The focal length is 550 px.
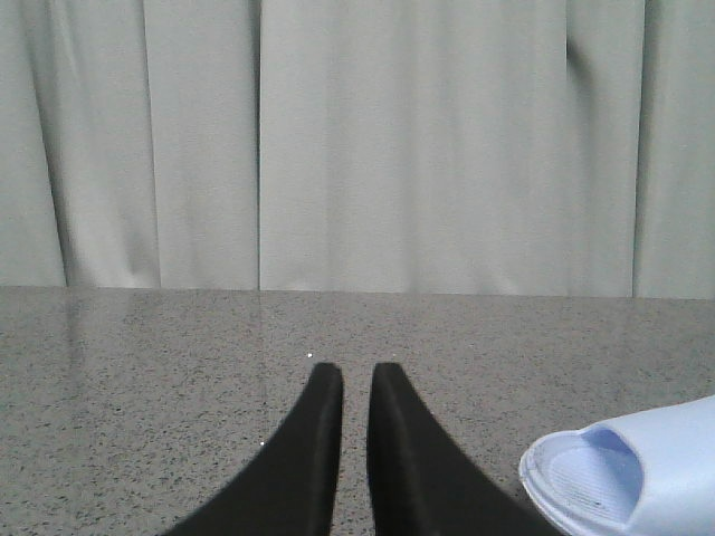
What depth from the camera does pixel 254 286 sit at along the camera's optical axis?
665mm

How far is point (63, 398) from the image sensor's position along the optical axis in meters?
0.40

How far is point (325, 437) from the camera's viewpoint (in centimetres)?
8.3

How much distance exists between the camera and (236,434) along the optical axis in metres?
0.35

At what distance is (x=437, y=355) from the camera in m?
0.48

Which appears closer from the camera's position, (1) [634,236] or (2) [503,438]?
(2) [503,438]

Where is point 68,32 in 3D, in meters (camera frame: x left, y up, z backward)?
(0.322, 0.237, -0.619)

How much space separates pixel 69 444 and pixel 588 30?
59.2 centimetres

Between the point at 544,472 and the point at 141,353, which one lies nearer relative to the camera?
the point at 544,472

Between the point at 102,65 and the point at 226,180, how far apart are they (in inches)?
7.31

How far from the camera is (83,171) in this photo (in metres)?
0.65

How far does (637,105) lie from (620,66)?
1.76 inches

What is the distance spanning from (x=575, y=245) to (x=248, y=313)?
14.78 inches

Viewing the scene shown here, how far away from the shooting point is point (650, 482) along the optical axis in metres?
0.24

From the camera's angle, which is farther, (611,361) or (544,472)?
(611,361)

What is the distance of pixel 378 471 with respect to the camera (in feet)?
0.31

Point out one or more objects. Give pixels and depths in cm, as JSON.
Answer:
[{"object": "slipper", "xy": [626, 475], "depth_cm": 26.9}]

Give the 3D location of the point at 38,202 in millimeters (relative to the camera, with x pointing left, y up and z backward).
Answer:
(372, 50, -648)
